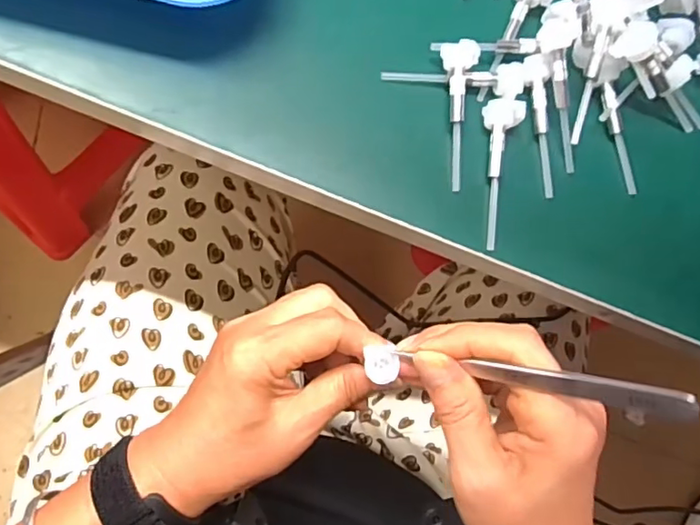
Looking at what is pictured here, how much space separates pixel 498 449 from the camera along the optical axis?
23.3cm

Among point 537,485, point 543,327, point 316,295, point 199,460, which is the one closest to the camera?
point 537,485

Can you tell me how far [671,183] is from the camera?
1.013ft

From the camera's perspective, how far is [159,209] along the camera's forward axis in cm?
49.3

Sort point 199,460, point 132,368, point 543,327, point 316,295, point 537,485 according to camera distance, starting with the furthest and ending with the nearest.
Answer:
point 543,327, point 132,368, point 316,295, point 199,460, point 537,485

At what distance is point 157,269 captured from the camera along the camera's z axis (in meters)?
0.464

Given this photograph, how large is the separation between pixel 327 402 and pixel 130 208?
0.316m

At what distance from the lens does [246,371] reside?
0.797 feet

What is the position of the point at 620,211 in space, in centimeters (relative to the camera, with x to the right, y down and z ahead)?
(13.7, -2.4, 29.9)

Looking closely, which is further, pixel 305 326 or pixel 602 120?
pixel 602 120

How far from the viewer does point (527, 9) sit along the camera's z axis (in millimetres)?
300

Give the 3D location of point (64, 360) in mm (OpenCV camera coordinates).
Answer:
(-233, 81, 445)

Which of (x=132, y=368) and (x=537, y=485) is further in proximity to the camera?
(x=132, y=368)

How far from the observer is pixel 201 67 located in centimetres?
26.6

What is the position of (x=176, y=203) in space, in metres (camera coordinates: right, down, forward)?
(-0.152, -0.048, 0.497)

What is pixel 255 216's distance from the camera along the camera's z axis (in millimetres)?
532

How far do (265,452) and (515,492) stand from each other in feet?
0.363

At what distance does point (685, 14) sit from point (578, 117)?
85 mm

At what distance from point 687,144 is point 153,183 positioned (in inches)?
15.94

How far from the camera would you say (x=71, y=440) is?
16.13 inches

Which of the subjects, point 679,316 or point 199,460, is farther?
point 679,316

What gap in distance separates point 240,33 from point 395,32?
0.074 m

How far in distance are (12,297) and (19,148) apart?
0.343 metres
